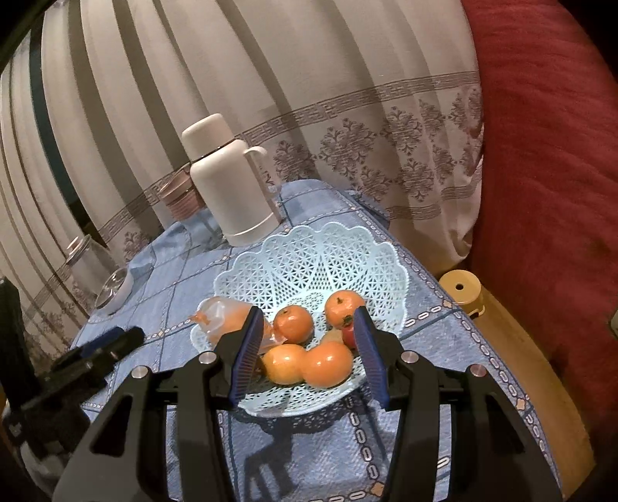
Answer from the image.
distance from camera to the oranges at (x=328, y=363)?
The oranges at (x=328, y=363) sits about 15.6 cm away.
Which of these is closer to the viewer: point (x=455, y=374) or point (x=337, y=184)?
That would be point (x=455, y=374).
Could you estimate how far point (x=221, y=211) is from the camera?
The depth is 40.9 cm.
